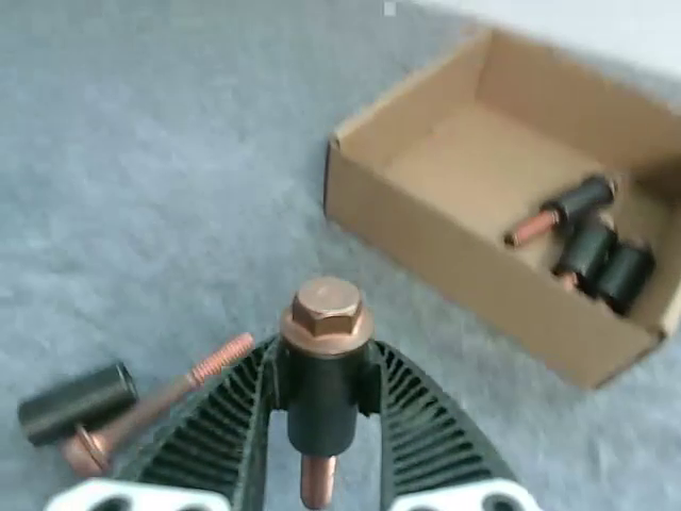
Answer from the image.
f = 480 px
(1) I need to know if the point at (x=577, y=178) is closer than 60 centimeters to the camera.
Solution: yep
(2) Give me the depth of the point at (x=647, y=350).
Solution: Roughly 16.9 centimeters from the viewpoint.
(3) Under 50 centimeters from the camera, the point at (x=128, y=40)?
Solution: yep
(4) distance camera the point at (x=148, y=66)
Solution: 31.5 centimeters or so.
